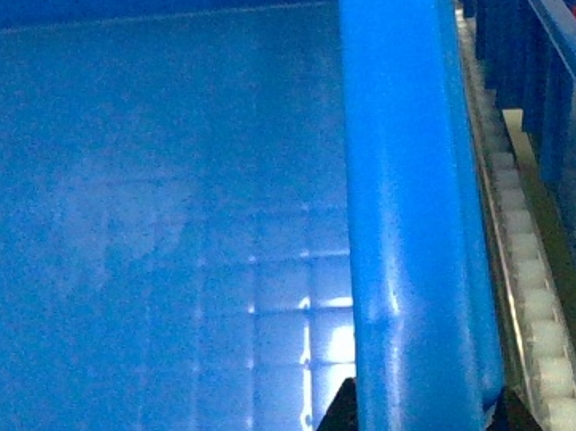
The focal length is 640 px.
Relative to the camera, the box located at (73, 255) sits at a depth of 27.4 centimetres.
The depth of point (320, 107) is 28.7 centimetres.
From where the picture was taken, point (136, 23) is about 31.8 centimetres away.
Between point (77, 387) and point (381, 293), the more distant from the lens is point (77, 387).
Measured from the camera, point (45, 223) is 28.2 centimetres away.
A string stretched from the box located at (73, 255) to point (365, 428) would measure 22.2 centimetres.
